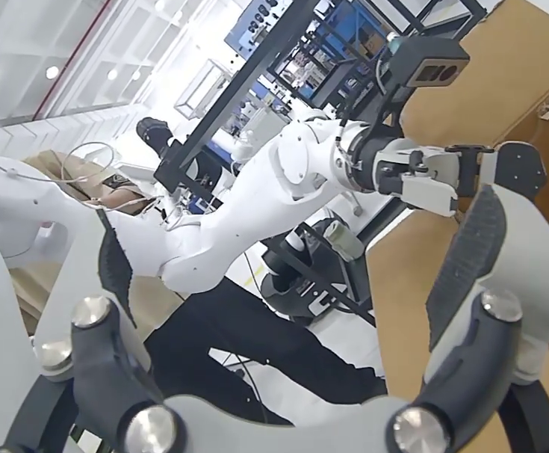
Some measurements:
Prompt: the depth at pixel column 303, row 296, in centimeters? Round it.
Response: It's roughly 170 cm from the lens.

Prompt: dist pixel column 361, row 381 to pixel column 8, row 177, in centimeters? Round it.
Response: About 109 cm.

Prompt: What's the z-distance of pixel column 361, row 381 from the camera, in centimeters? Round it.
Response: 119 cm.

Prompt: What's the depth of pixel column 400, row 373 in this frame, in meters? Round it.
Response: It's about 0.30 m away.

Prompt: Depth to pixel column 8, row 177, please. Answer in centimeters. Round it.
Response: Roughly 45 cm.

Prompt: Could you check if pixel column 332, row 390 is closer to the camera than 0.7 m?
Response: no

